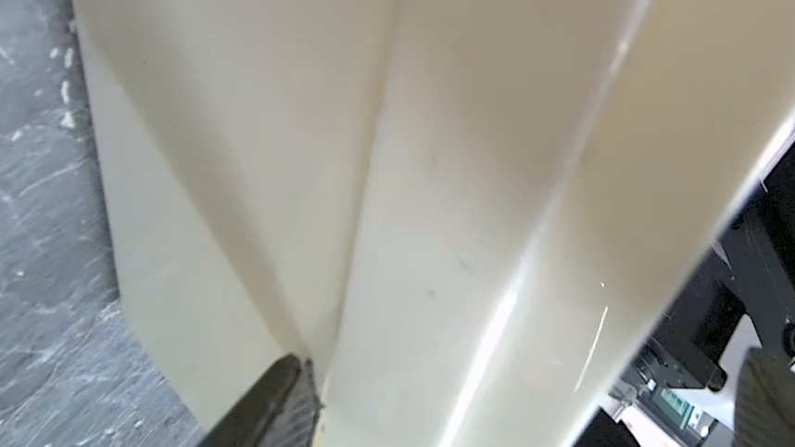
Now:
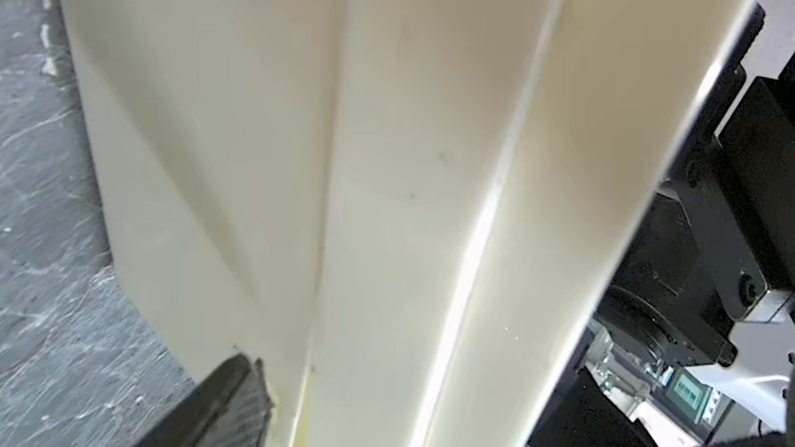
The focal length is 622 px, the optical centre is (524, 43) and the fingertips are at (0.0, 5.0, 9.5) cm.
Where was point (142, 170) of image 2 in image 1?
[160, 198]
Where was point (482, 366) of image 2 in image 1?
[491, 437]
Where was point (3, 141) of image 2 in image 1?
[20, 191]
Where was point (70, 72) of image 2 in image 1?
[87, 123]
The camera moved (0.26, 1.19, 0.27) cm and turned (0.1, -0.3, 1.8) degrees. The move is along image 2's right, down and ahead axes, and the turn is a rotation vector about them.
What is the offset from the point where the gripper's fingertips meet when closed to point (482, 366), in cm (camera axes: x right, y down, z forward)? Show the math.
Same point in image 1: (491, 437)
Lens distortion: small
With the camera's turn undone = (491, 437) rotated by (-0.1, 0.3, -1.8) degrees = (507, 439)
Disparity in y = 439 - 366 = 73 px
Pixels from centre = 439 - 43 = 396 px
Depth = (focal length * move down - pixels from centre * move ahead) / disparity = (622 * 1.19 - 396 * 0.27) / 73 = (740.18 - 106.92) / 73 = 633.26 / 73 = 8.7 cm
Right of the camera ≈ -0.6 cm
Down from the camera ≈ 4.2 cm
Offset = (right, down, depth) - fingertips = (-0.6, 4.2, 8.7) - (0.0, 5.0, 9.5) = (-0.6, -0.8, -0.8) cm
Between the fingers? maybe
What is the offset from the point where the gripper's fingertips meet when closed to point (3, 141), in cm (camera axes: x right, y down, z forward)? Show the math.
Same point in image 1: (20, 191)
Lens distortion: small
With the camera's turn undone = (20, 191) rotated by (-0.1, 0.3, -1.8) degrees = (30, 207)
Disparity in y = 207 - 141 = 66 px
Pixels from centre = 207 - 43 = 164 px
Depth = (focal length * move down - pixels from centre * move ahead) / disparity = (622 * 1.19 - 164 * 0.27) / 66 = (740.18 - 44.28) / 66 = 695.9 / 66 = 10.5 cm
Right of the camera = (x - centre x) * depth / focal length = (3 - 524) * 10.5 / 622 = -8.8 cm
Down from the camera = (y - centre y) * depth / focal length = (141 - 43) * 10.5 / 622 = 1.7 cm
Offset = (right, down, depth) - fingertips = (-8.8, 1.7, 10.5) - (0.0, 5.0, 9.5) = (-8.8, -3.3, 1.0) cm
Between the fingers? no
